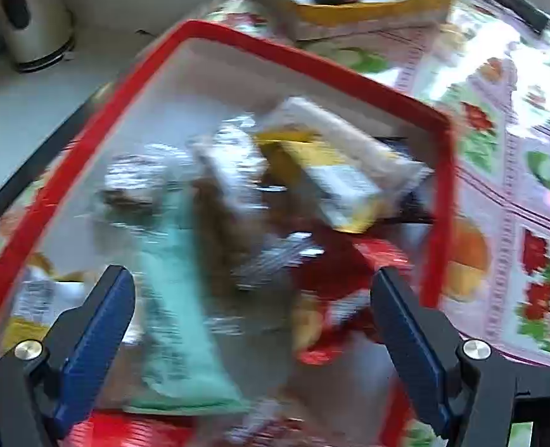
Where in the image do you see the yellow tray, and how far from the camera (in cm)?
[422,4], 30.8 cm

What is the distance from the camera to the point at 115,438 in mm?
127

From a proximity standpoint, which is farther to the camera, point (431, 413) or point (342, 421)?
point (342, 421)

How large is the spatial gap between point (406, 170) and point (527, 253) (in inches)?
5.66

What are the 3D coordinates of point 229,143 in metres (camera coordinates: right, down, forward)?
(-0.023, -0.040, 0.194)

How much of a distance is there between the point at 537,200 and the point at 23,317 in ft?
1.203

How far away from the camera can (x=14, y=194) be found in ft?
0.842

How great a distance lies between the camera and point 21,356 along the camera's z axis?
0.068 m

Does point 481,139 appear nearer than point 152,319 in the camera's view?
No

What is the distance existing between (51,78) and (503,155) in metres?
1.854

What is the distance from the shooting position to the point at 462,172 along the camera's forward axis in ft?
0.889

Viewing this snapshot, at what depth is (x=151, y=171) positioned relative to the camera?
194 millimetres

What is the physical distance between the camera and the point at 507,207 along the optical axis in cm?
26.9

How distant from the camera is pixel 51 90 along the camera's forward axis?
1.481 metres

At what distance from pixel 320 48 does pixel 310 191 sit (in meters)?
0.202

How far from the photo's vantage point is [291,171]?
170 millimetres

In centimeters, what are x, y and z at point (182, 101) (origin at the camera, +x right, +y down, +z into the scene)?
(-5.9, -7.8, 23.8)

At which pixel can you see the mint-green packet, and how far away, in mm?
(178, 322), 160 mm

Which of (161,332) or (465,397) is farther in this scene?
(161,332)
